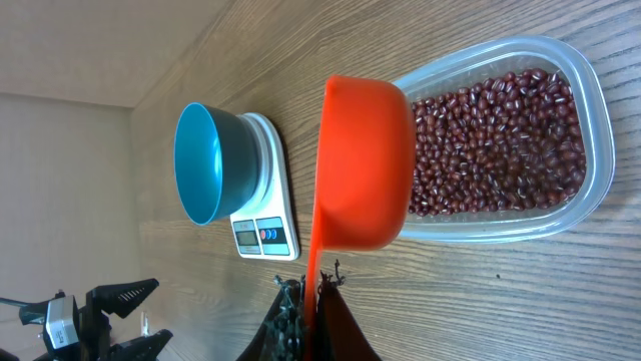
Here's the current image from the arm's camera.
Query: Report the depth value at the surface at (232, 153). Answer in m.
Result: It's roughly 0.39 m from the lens.
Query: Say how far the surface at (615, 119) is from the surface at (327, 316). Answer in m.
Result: That's roughly 0.24 m.
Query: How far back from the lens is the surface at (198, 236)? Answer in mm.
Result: Roughly 706 mm from the viewpoint.
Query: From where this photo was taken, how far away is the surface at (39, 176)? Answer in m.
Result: 0.90 m from the camera.
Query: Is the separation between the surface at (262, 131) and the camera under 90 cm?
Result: yes
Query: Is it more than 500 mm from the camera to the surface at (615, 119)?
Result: no
